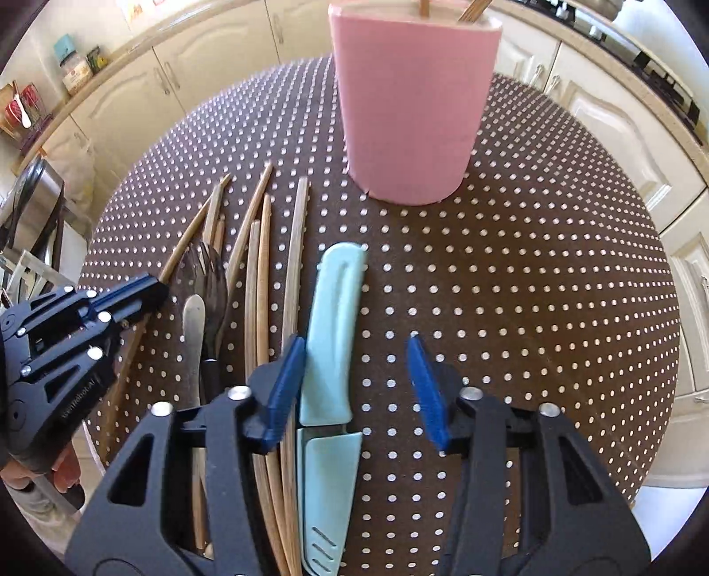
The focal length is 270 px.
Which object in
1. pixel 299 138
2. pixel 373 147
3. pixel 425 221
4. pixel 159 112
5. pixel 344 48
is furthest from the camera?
pixel 159 112

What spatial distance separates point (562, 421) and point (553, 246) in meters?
0.124

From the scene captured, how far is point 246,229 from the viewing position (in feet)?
0.518

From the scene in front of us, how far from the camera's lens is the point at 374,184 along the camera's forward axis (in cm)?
14.7

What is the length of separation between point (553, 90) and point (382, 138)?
59.2cm

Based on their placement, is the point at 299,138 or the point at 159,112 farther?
the point at 159,112

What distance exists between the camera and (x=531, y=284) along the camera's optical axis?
133 mm

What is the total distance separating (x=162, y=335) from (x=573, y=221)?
287mm

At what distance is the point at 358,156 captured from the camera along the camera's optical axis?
0.450 ft

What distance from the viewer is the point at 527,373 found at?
0.115 meters

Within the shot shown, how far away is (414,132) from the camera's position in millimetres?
104

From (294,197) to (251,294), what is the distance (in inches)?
2.68

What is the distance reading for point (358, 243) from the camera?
15.0 cm

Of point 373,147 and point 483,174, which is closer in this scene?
point 373,147

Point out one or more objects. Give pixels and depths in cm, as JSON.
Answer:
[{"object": "teal knife", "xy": [333, 336], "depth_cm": 12.6}, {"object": "pink cup", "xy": [411, 102], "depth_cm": 9.0}]

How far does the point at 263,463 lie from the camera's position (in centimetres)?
10.5

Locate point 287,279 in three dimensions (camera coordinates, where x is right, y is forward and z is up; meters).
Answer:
(-0.036, 0.144, -0.003)

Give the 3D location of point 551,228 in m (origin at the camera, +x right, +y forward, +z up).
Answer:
(0.131, 0.146, 0.030)
